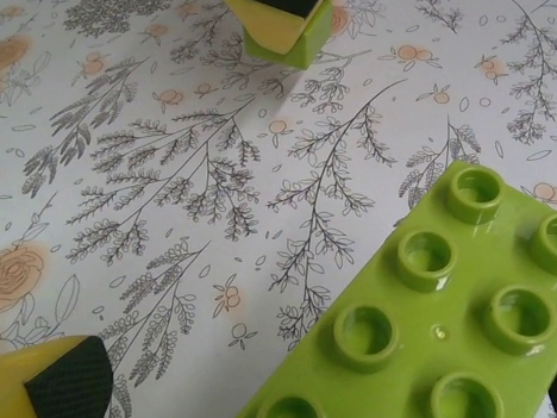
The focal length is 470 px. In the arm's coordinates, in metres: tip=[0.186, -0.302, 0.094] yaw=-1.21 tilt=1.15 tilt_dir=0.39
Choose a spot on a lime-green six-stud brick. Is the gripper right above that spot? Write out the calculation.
Lime-green six-stud brick: pixel (433, 347)
Going straight down, the gripper lands at: (327, 356)
Offset right in the picture ≈ 0.017 m
Offset up in the picture ≈ -0.009 m
Picture right, in the arm's axes = (cos(yaw), sin(yaw)) = (cos(-1.21), sin(-1.21)) = (0.353, -0.936)
Picture up, in the arm's axes = (-sin(yaw), cos(yaw)) = (0.936, 0.353)
Move = offset right × picture right + offset up × picture up = 0.017 × (0.353, -0.936) + (-0.009) × (0.936, 0.353) = (-0.002, -0.019) m
Target = tip + move = (0.186, -0.302) + (-0.002, -0.019) = (0.184, -0.321) m
Distance to move = √((-0.002)² + (-0.019)²) = 0.019 m
Lined up (within 0.02 m)? 0.019 < 0.02, so yes
